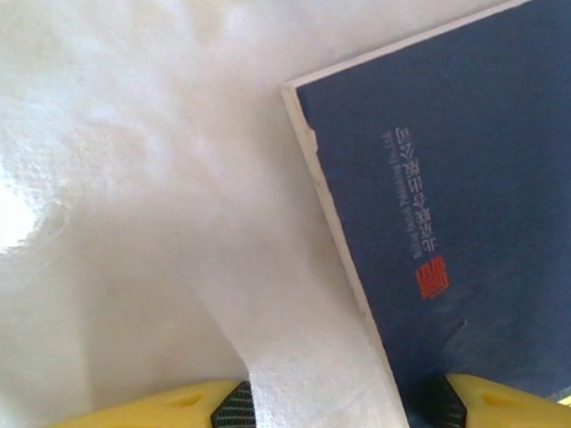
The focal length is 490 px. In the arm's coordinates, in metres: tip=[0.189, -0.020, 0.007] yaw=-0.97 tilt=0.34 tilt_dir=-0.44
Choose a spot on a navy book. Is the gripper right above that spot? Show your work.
Navy book: pixel (540, 229)
Spot straight below the gripper: (337, 393)
Error right in the picture ≈ 0.032 m
Error up in the picture ≈ 0.035 m
Picture right, in the arm's axes = (cos(yaw), sin(yaw)) = (cos(-0.97), sin(-0.97)) = (0.565, -0.825)
Picture up, in the arm's axes = (-sin(yaw), cos(yaw)) = (0.825, 0.565)
Move = error right * picture right + error up * picture up = 0.032 * (0.565, -0.825) + 0.035 * (0.825, 0.565) = (0.047, -0.007) m
Target = tip + move = (0.189, -0.020) + (0.047, -0.007) = (0.236, -0.027) m
Length of the move = sqrt(0.047^2 + (-0.007)^2) = 0.048 m
Lined up (within 0.02 m)? 0.048 >= 0.02, so no
